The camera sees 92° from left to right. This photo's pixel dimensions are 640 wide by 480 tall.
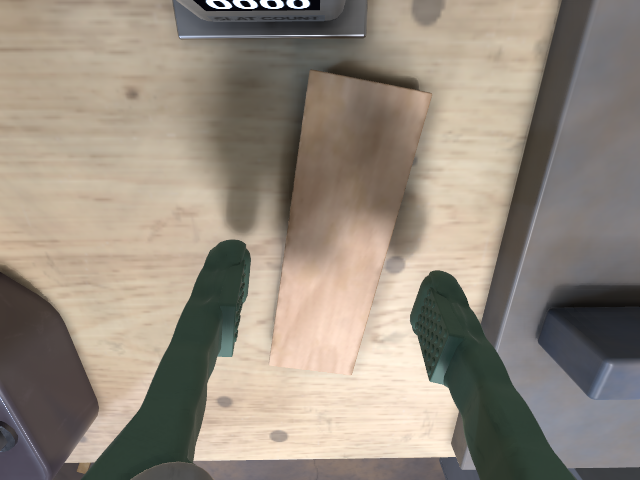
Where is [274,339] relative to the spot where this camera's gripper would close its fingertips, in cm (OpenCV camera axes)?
(-3.2, 3.7, 4.1)

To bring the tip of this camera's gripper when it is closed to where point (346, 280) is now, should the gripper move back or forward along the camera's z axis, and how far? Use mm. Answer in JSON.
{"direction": "forward", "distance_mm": 26}

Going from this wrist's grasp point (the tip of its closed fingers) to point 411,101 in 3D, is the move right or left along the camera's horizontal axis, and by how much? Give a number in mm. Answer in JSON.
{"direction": "right", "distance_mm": 32}

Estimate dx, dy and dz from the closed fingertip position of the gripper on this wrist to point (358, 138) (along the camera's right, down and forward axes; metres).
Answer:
(0.010, -0.064, -0.002)

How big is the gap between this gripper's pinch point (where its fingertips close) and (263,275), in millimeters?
60

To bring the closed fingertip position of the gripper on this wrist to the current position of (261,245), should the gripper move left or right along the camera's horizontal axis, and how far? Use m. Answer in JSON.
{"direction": "left", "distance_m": 0.039}

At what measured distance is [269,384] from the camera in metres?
0.21

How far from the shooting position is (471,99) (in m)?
0.14

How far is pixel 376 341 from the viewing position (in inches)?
7.86

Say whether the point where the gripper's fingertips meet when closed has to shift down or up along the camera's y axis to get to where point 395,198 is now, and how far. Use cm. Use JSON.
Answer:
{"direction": "up", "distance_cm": 3.9}

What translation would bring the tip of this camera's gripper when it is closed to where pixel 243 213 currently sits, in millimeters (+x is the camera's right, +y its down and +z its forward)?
(-47, -34, 30)

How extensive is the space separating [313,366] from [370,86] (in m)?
0.15

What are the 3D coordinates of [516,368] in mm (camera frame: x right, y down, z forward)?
(117, 77, 183)

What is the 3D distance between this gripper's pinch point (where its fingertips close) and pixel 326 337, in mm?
54

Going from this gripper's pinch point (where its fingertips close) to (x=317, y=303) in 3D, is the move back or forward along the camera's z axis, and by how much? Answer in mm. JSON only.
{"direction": "forward", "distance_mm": 32}

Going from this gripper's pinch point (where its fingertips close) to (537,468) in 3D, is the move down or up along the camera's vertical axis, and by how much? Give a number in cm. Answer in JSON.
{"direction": "down", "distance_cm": 2.7}

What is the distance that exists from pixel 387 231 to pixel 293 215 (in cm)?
4.6

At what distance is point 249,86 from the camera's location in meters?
0.14

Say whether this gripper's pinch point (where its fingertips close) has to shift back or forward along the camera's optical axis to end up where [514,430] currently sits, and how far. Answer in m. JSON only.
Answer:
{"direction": "back", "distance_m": 0.063}
